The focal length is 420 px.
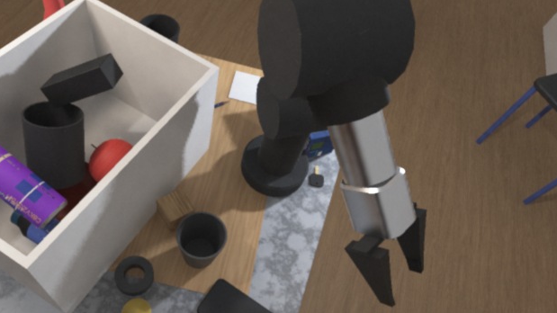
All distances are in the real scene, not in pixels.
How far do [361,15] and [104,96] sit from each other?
25.38 inches

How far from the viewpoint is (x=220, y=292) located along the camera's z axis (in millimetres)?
671

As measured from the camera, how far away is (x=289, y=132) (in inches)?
25.30

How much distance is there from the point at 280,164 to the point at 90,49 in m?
0.398

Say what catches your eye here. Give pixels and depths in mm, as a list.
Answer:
- tile (244, 87): 934 mm
- can (14, 183): 547 mm
- cube (174, 209): 691 mm

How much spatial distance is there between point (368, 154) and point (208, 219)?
352 mm

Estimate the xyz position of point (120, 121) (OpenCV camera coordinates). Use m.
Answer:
(-0.310, -0.068, 0.814)

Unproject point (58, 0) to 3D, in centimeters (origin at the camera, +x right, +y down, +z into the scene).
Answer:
(-36.2, -25.6, 68.1)

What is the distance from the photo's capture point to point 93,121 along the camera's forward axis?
2.629 feet

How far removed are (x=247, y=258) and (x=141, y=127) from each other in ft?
1.087

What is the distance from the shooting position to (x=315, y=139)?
31.94 inches

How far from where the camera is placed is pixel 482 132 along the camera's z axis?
237.9 centimetres

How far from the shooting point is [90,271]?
596mm

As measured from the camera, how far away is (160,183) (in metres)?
0.677

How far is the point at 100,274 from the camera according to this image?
64.1cm
